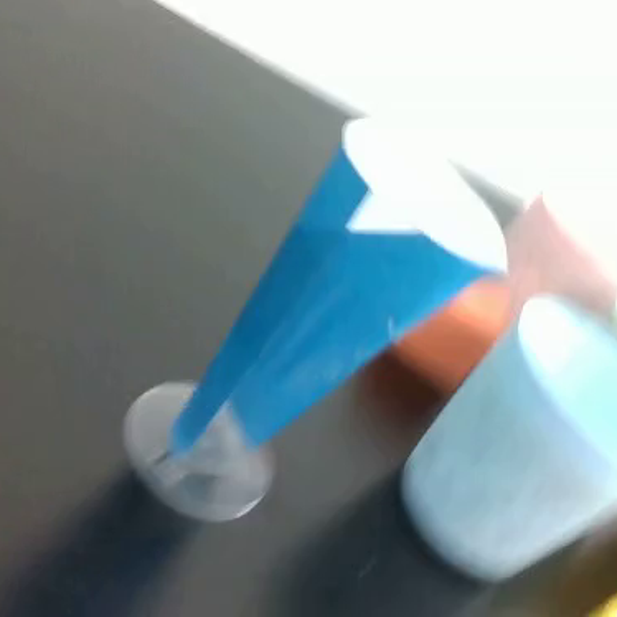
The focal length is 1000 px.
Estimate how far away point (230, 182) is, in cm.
48.5
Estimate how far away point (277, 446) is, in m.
0.363
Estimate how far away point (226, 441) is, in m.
0.321
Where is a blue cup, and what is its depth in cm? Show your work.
Position in the image: (538, 436)
Opposite edges: (461, 390), (615, 515)
Size in pixels = √((615 − 461)² + (515 − 390)²) = 198 px
Physical size ≈ 7.0 cm
Depth = focal length × physical size / size in pixels = 1000 × 7.0 / 198 = 35.4 cm
